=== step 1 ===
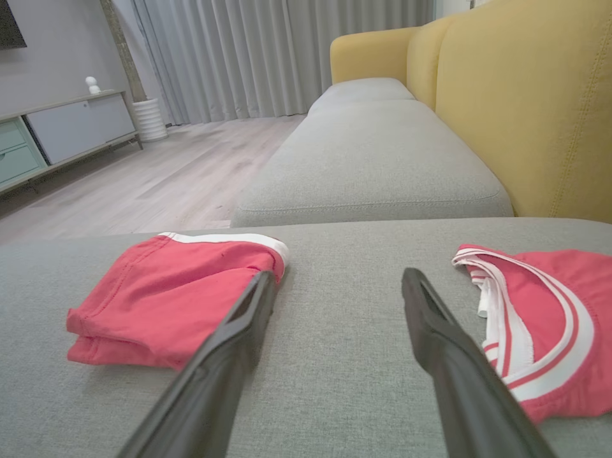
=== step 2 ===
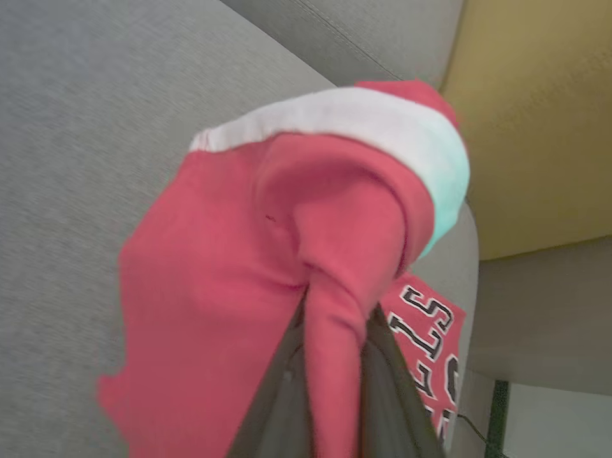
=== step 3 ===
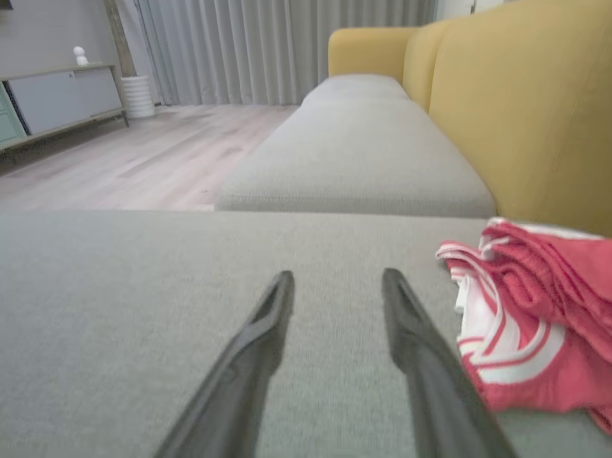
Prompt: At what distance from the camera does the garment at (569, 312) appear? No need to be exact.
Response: 7 inches, roughly.

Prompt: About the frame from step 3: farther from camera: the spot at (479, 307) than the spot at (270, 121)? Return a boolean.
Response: false

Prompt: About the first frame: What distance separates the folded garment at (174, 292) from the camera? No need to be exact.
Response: 10 inches or so.

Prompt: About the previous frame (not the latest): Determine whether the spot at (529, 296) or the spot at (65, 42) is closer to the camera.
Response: The spot at (65, 42), it seems.

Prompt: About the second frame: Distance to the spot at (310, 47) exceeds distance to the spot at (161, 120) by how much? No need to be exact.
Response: Approximately 6 inches.

